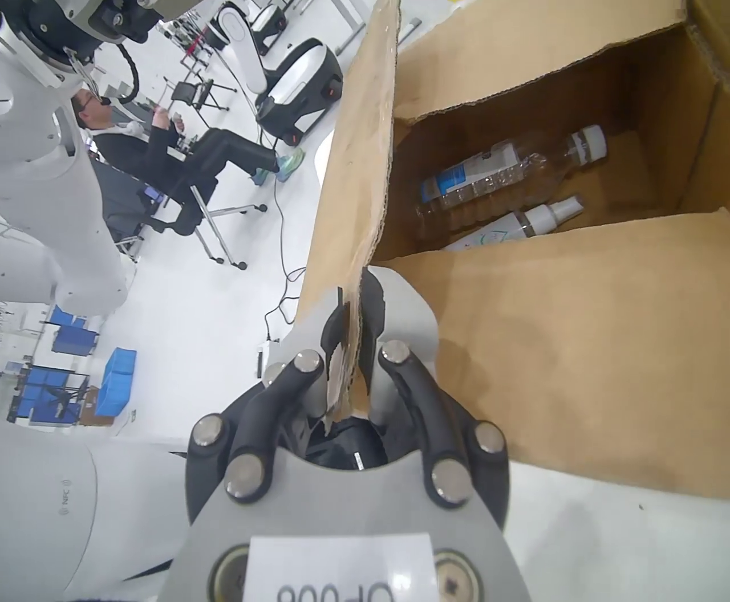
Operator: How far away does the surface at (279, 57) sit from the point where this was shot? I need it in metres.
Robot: About 2.9 m.
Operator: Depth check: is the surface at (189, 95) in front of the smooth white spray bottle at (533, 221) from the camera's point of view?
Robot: no
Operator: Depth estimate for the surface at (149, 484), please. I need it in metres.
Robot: It's 0.4 m away.
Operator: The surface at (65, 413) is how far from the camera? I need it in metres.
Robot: 3.1 m.
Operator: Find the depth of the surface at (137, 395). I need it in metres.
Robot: About 2.4 m.
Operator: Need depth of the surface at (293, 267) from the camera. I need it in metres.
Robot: Depth: 1.6 m.
